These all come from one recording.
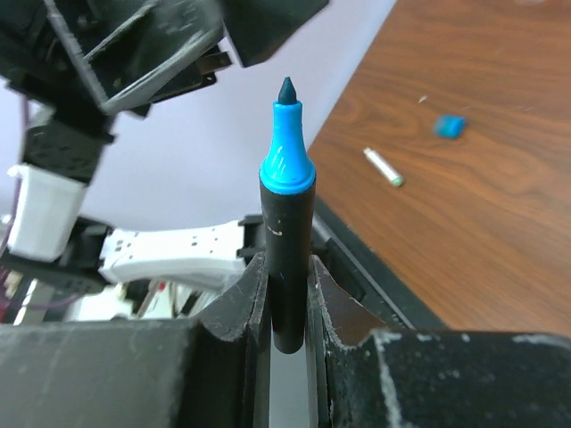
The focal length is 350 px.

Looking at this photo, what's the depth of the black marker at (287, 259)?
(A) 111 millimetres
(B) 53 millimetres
(A)
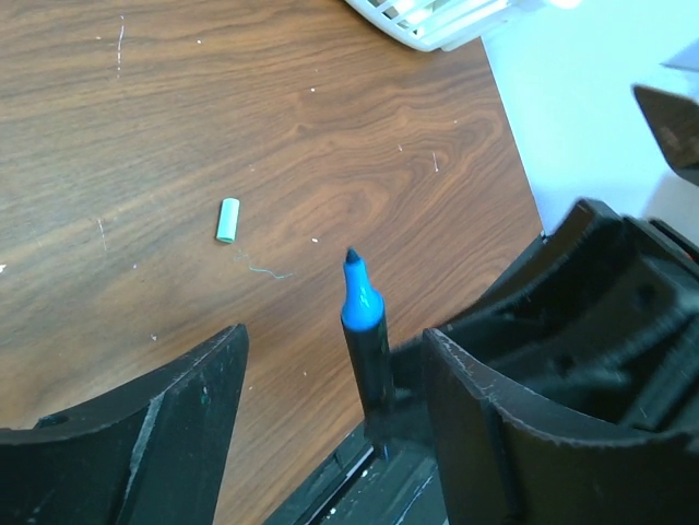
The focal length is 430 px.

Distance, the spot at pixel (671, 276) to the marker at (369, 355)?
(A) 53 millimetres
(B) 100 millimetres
(B)
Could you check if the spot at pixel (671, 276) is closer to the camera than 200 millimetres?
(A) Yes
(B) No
(A)
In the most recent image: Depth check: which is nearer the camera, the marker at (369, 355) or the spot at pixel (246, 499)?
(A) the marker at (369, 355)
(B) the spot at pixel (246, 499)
(A)
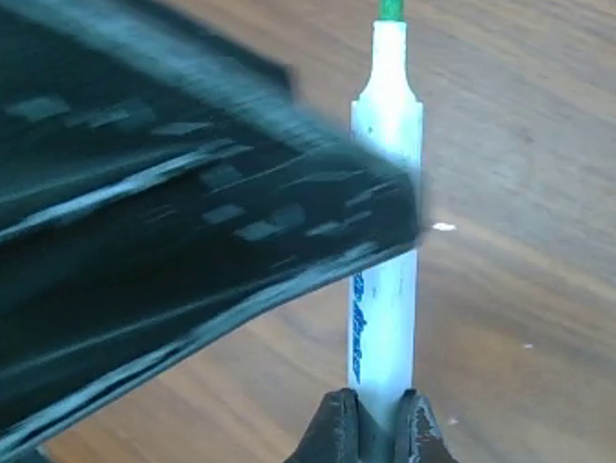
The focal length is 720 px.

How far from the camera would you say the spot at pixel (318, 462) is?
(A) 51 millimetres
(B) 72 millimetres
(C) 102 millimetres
(C)
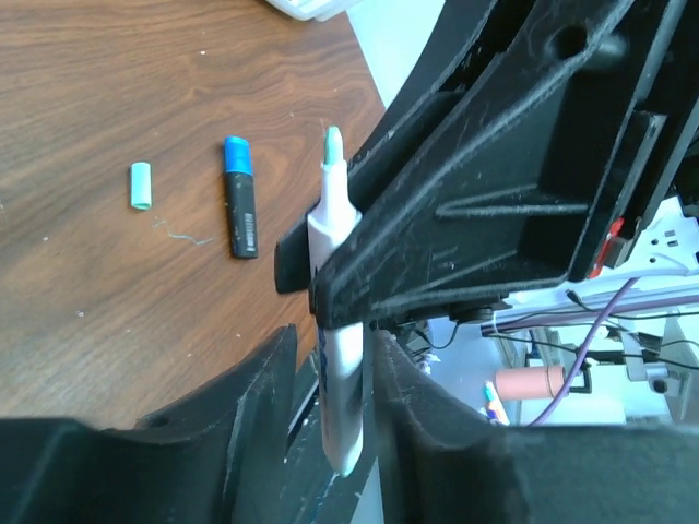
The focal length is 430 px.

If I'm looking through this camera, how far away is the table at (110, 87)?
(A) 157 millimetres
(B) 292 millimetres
(B)
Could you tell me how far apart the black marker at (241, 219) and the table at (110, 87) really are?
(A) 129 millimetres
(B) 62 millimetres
(A)
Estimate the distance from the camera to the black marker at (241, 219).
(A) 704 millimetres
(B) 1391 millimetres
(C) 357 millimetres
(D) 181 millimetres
(C)
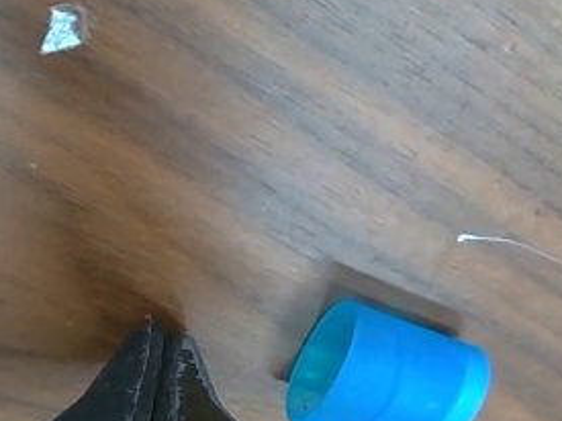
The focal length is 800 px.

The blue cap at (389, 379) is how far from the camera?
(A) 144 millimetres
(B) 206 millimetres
(A)
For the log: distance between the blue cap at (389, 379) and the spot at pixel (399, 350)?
5 millimetres
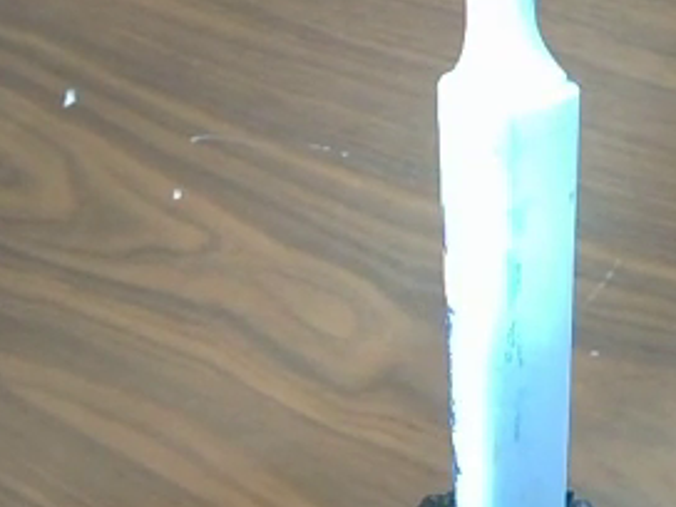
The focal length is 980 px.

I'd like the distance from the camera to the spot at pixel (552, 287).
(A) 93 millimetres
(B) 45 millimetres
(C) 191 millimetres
(A)
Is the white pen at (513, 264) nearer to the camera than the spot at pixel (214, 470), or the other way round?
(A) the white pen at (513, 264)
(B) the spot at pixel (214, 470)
(A)
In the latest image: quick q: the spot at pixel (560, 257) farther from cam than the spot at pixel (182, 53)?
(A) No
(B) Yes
(A)
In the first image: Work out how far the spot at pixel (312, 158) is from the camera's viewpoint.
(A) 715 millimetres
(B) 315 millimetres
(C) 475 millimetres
(A)
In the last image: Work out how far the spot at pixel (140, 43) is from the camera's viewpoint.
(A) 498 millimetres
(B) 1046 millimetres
(A)
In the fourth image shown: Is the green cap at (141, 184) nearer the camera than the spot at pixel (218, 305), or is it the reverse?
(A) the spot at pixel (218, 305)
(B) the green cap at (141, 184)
(B)
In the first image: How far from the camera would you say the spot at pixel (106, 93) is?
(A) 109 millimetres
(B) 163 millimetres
(B)
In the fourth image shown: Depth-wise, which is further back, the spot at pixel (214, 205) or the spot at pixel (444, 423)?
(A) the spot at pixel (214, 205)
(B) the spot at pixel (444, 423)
(A)
